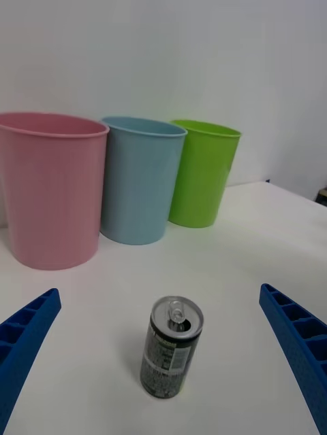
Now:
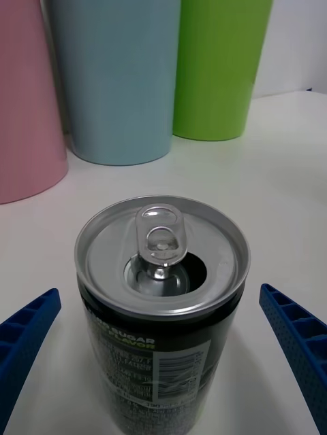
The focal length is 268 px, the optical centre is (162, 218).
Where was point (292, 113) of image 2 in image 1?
[251, 205]
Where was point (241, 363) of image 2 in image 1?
[201, 369]
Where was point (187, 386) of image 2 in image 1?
[181, 364]
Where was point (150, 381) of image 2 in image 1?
[170, 361]
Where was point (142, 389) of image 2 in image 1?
[167, 364]
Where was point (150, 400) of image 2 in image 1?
[168, 370]
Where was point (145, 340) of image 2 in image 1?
[173, 344]
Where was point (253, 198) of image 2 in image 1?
[216, 276]
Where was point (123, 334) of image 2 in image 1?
[167, 342]
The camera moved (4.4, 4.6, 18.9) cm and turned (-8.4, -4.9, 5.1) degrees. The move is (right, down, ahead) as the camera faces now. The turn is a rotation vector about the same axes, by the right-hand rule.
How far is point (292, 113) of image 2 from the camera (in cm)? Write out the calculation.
Same point in image 1: (251, 205)
Lens distortion: small
Without the rotation = (251, 205) rotated by (8.4, 4.9, -5.1) degrees = (276, 155)
Disparity in y = 155 − 113 = 42 px
Pixels from centre = 155 − 218 = -63 px
Depth = (focal length × move down − pixels from centre × move ahead) ÷ disparity = (268 × 4.6 − (-63) × 18.9) ÷ 42 = (1232.8 − (-1190.7)) ÷ 42 = 2423.5 ÷ 42 = 57.7 cm
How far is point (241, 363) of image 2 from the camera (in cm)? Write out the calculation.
Same point in image 1: (201, 369)
Lens distortion: small
Without the rotation = (201, 369) rotated by (8.4, 4.9, -5.1) degrees = (232, 318)
Disparity in y = 318 − 363 = -45 px
Pixels from centre = 318 − 218 = 100 px
Depth = (focal length × move down − pixels from centre × move ahead) ÷ disparity = (268 × 4.6 − 100 × 18.9) ÷ (-45) = (1232.8 − 1890) ÷ (-45) = -657.2 ÷ (-45) = 14.6 cm
